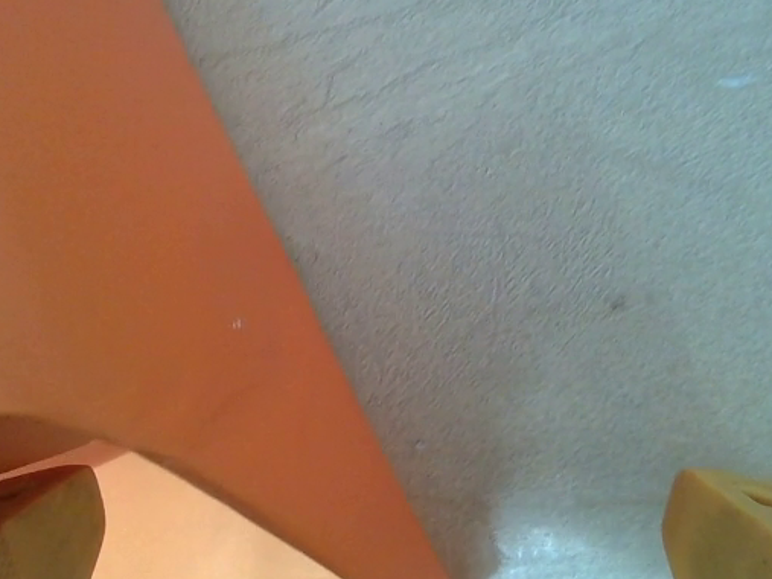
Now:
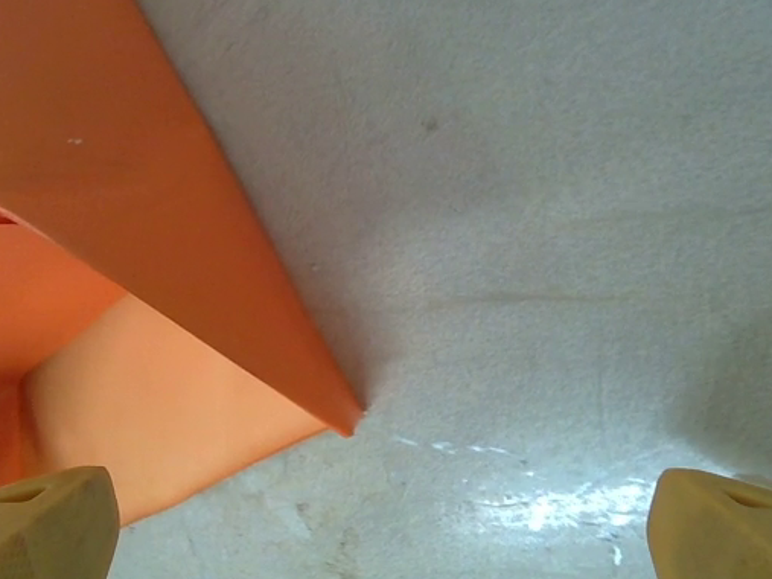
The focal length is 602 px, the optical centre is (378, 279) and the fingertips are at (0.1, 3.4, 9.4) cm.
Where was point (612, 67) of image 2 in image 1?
out of view
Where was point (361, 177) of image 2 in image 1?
[511, 348]
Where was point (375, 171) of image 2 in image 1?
[531, 344]
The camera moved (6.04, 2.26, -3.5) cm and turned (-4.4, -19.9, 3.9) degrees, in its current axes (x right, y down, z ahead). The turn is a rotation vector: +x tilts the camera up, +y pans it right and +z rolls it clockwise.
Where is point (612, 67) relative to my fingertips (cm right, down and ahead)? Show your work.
Match in image 1: out of view, so can't triangulate
Depth ≈ 9.6 cm
Right of the camera = (x - centre x) * depth / focal length = (612 - 378) * 9.6 / 602 = 3.7 cm
Down from the camera = (y - centre y) * depth / focal length = (67 - 279) * 9.6 / 602 = -3.4 cm
From the fingertips = (right, down, depth) - fingertips = (3.7, -3.4, 9.6) - (0.1, 3.4, 9.4) = (3.6, -6.8, 0.2) cm
Would closing now pinch that exact spot? no
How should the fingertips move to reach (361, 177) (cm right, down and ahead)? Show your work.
Match in image 1: (511, 348)
Lens distortion: small
Without the rotation = (511, 348) rotated by (4.4, 19.9, -3.9) degrees = (761, 290)
Disparity in x = 761 - 361 = 400 px
Pixels from centre = 761 - 378 = 383 px
Depth = (focal length * move right - pixels from centre * move ahead) / disparity = (602 * 6.04 - 383 * (-3.5)) / 400 = (3636.08 - (-1340.5)) / 400 = 4976.58 / 400 = 12.4 cm
Right of the camera = (x - centre x) * depth / focal length = (361 - 378) * 12.4 / 602 = -0.4 cm
Down from the camera = (y - centre y) * depth / focal length = (177 - 279) * 12.4 / 602 = -2.1 cm
From the fingertips = (right, down, depth) - fingertips = (-0.4, -2.1, 12.4) - (0.1, 3.4, 9.4) = (-0.5, -5.5, 3.0) cm
Would closing now pinch that exact spot? no
